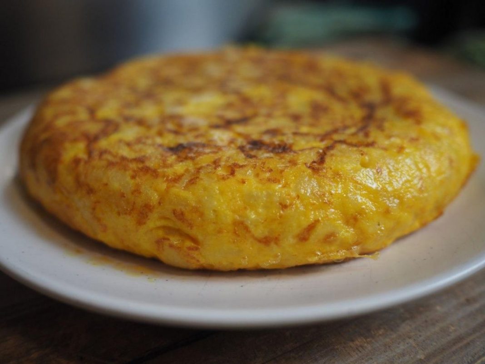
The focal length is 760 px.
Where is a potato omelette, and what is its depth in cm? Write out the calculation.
Location: (244, 159)
Opposite edges: (20, 156), (475, 159)
Apparent size = √((475 − 20)² + (159 − 156)²) = 455 px
Real size ≈ 20.5 cm
Depth = focal length × real size ÷ apparent size = 760 × 20.5 ÷ 455 = 34.2 cm
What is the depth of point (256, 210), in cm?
31.1
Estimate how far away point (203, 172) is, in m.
0.321
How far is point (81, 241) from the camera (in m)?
0.340
